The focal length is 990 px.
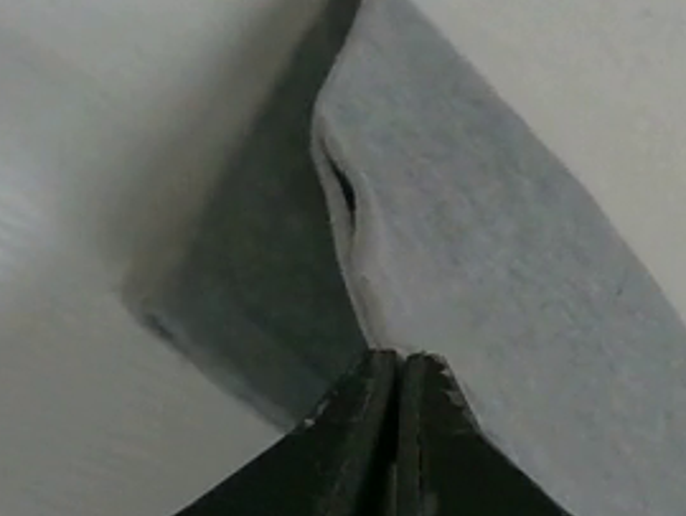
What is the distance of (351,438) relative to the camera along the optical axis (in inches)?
4.25

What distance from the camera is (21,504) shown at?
0.713 feet

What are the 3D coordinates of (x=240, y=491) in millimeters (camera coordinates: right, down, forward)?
(-9, 22, 94)

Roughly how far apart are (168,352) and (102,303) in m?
0.021

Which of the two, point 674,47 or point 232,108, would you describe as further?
point 674,47

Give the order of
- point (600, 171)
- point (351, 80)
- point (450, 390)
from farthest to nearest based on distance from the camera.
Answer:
point (600, 171) → point (351, 80) → point (450, 390)

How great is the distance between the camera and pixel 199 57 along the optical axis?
0.835ft

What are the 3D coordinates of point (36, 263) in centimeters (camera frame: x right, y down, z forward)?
(-6.7, 0.1, 22.3)

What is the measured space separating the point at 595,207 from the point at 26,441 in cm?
21.9

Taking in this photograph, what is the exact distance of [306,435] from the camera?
0.358 feet

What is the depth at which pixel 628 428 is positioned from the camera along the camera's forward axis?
35.1 centimetres

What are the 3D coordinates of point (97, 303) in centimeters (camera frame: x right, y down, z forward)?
(-5.6, 1.0, 23.2)

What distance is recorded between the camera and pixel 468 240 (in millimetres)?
294

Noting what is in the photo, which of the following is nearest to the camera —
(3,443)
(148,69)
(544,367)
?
(3,443)

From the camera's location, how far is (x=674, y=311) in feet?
1.297

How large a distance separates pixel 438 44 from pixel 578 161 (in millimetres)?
91

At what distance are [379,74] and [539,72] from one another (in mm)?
97

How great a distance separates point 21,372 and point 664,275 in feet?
0.905

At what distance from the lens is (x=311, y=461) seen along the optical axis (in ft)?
0.333

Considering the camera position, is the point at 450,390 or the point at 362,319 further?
the point at 362,319

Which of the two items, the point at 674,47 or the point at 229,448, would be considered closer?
the point at 229,448

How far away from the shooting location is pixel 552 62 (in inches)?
14.11

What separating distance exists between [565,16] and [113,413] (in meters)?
0.228
